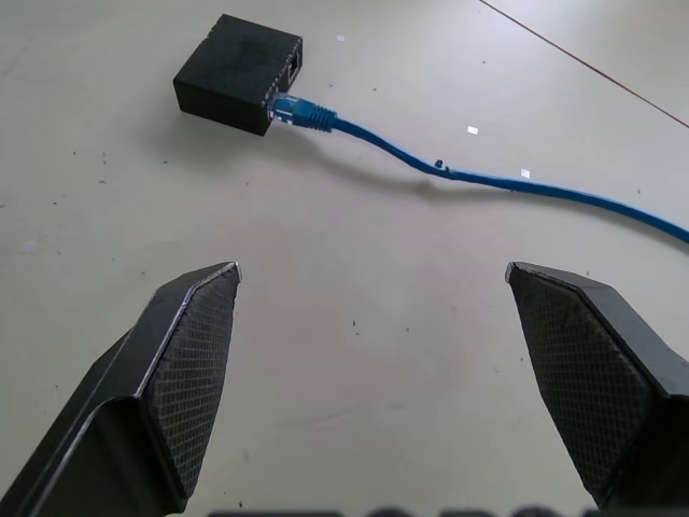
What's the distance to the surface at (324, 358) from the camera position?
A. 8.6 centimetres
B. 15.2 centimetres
B
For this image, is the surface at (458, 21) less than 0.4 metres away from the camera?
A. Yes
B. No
A
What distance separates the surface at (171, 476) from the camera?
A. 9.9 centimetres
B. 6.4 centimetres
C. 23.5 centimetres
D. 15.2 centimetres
B
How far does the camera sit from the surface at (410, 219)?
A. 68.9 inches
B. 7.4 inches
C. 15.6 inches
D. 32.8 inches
B
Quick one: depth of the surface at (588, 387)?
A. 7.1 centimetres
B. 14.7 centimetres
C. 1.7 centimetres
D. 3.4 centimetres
A
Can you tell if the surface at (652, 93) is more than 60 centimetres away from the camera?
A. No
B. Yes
A
